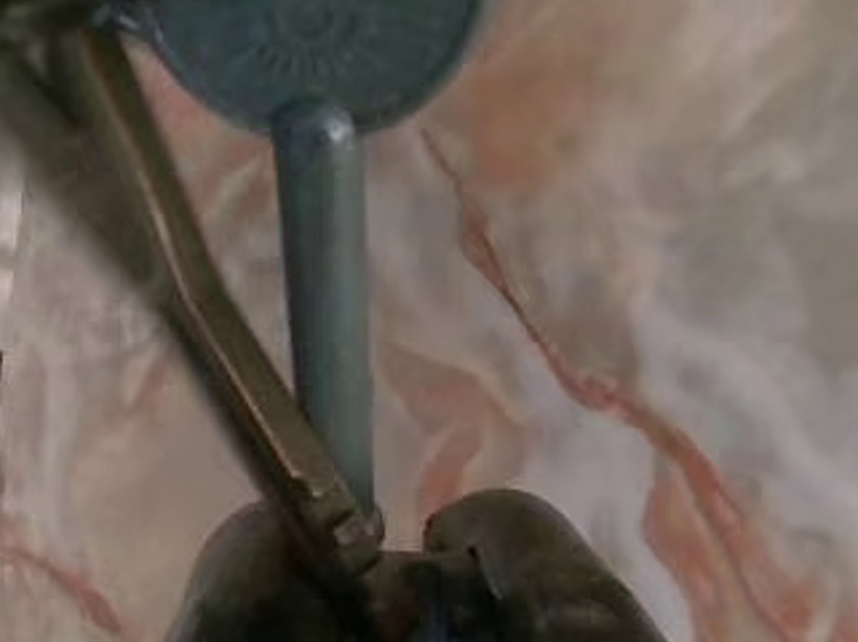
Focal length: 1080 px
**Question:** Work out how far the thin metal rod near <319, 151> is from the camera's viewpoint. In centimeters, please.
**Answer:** Depth: 8.5 cm.

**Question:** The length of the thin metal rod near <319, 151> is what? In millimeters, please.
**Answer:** My estimate is 30 mm.

